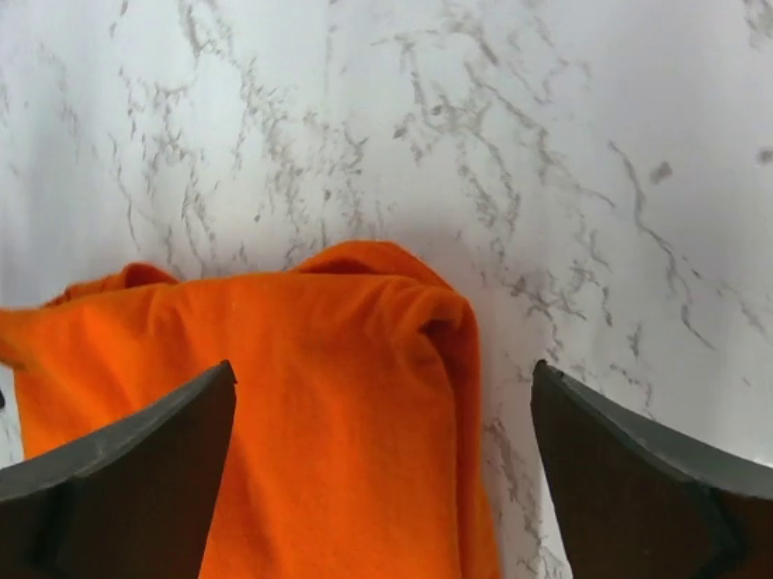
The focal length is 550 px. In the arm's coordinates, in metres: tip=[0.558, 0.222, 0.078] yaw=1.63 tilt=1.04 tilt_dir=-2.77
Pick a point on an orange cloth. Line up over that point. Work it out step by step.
Orange cloth: at (353, 526)
Going straight down, the gripper lands at: (401, 378)
Gap right in the picture ≈ -0.021 m
Gap up in the picture ≈ -0.047 m
Picture right, in the arm's axes = (cos(yaw), sin(yaw)) = (cos(1.63), sin(1.63)) = (-0.059, 0.998)
Picture up, in the arm's axes = (-sin(yaw), cos(yaw)) = (-0.998, -0.059)
Move = gap right × picture right + gap up × picture up = -0.021 × (-0.059, 0.998) + (-0.047) × (-0.998, -0.059) = (0.048, -0.018) m
New position = tip + move = (0.558, 0.222) + (0.048, -0.018) = (0.606, 0.204) m
Distance to move = √(0.048² + (-0.018)²) = 0.051 m
Lined up before the move (within 0.02 m)? 0.051 ≥ 0.02, so no
